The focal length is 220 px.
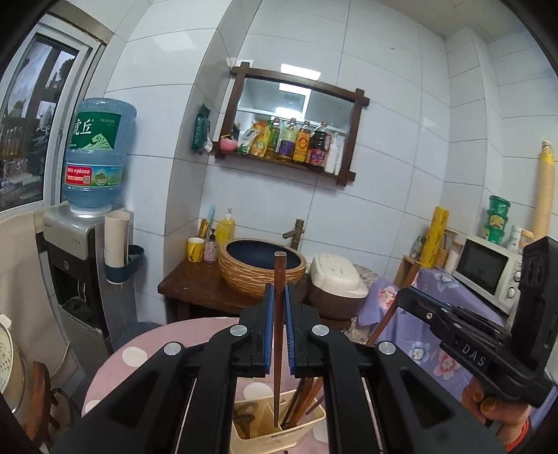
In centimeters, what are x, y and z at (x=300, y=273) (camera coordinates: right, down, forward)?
(8.4, 15.4, 83.3)

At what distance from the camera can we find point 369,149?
1060mm

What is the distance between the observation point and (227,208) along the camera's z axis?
41.57 inches

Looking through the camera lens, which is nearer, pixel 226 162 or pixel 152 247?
pixel 152 247

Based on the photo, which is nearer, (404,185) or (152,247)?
(152,247)

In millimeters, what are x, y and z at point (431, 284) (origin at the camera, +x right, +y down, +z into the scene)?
(807, 263, 900)

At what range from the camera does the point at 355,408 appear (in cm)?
4.1

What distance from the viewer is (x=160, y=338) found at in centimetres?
47.6

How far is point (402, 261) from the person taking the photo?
122.2 cm

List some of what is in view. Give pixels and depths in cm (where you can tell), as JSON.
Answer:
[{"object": "woven basin", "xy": [261, 265]}, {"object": "rice cooker", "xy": [336, 276], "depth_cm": 73.2}, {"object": "microwave", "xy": [488, 272]}, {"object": "round pink dotted table", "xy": [132, 356], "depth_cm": 37.6}, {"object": "cream utensil holder", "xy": [307, 424]}, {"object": "dark wooden chopstick", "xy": [279, 279]}]

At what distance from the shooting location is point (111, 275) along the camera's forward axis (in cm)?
54.0

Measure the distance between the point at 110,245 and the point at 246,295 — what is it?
21.36 inches

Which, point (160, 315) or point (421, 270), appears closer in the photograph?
point (160, 315)

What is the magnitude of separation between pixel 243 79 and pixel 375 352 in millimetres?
1243

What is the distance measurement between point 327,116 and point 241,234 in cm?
80.6

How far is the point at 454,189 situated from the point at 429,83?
77.2 cm

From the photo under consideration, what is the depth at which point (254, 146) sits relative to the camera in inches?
38.19

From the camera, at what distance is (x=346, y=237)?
1.18 metres
